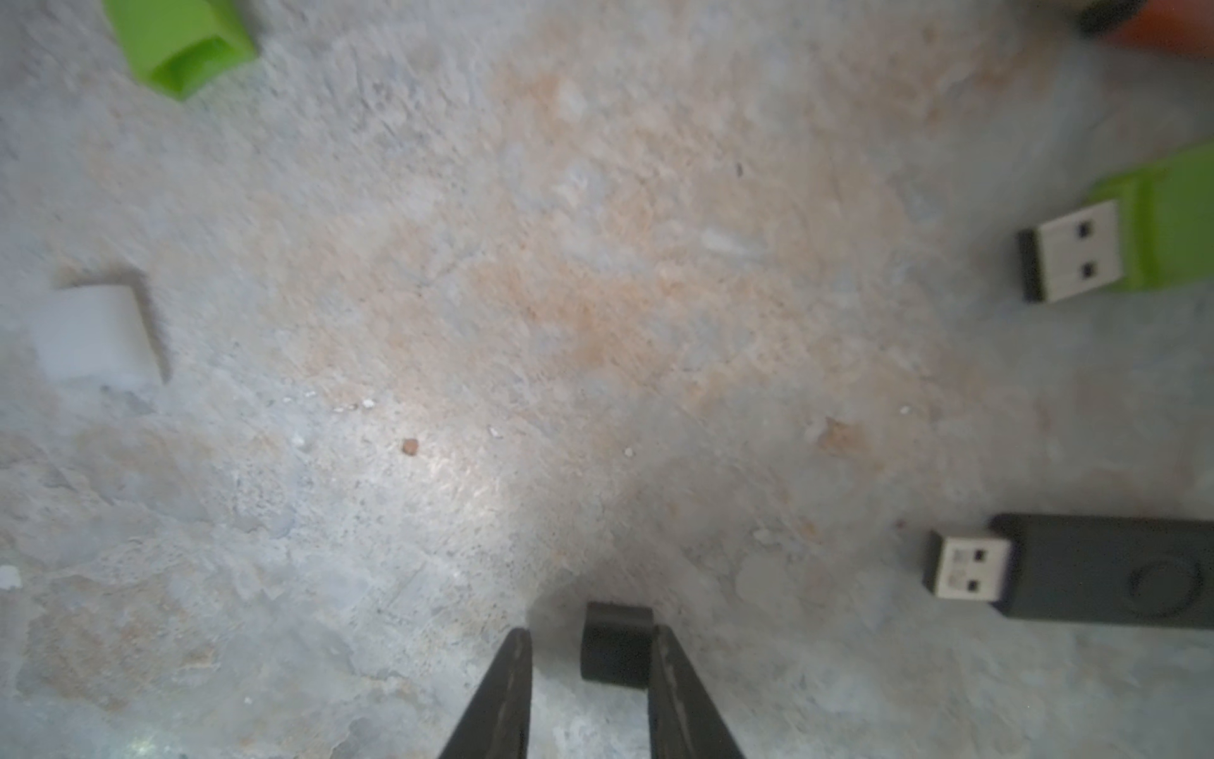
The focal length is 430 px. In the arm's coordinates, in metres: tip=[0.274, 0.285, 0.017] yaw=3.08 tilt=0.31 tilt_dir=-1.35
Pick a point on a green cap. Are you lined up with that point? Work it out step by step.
Green cap: pixel (183, 40)
Going straight down, the gripper lands at: (591, 645)
Offset right in the image ≈ -0.068 m
Offset up in the image ≈ 0.110 m
Image right, in the arm's axes = (cos(yaw), sin(yaw)) = (cos(3.08), sin(3.08)) = (-0.998, 0.062)
Image up, in the arm's axes = (-sin(yaw), cos(yaw)) = (-0.062, -0.998)
Move = offset right * image right + offset up * image up = -0.068 * (-0.998, 0.062) + 0.110 * (-0.062, -0.998) = (0.061, -0.114) m
New position = tip + move = (0.274, 0.285) + (0.061, -0.114) = (0.335, 0.171) m
Length of the move = sqrt(0.061^2 + (-0.114)^2) = 0.129 m
Lined up (within 0.02 m)? 0.129 >= 0.02, so no
